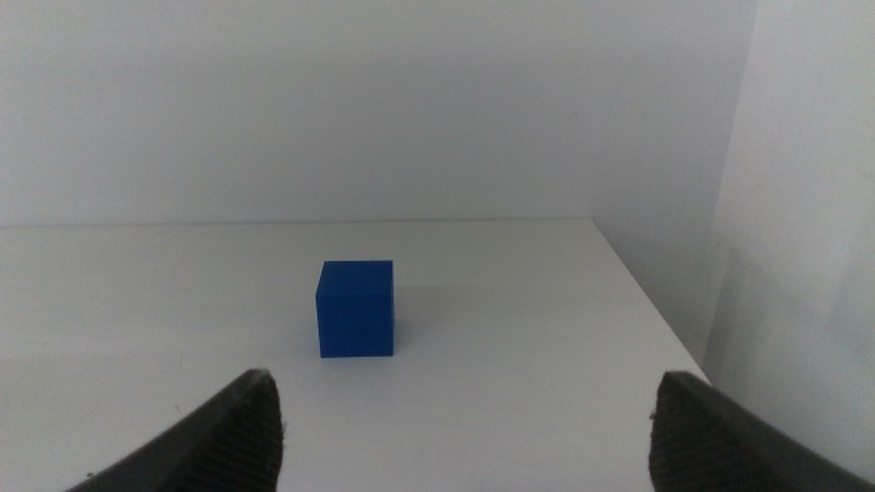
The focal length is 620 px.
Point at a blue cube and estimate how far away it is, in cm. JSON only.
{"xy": [353, 291], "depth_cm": 40.7}
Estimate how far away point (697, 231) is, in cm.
68.1
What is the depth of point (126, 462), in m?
0.082
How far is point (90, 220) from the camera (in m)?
0.648
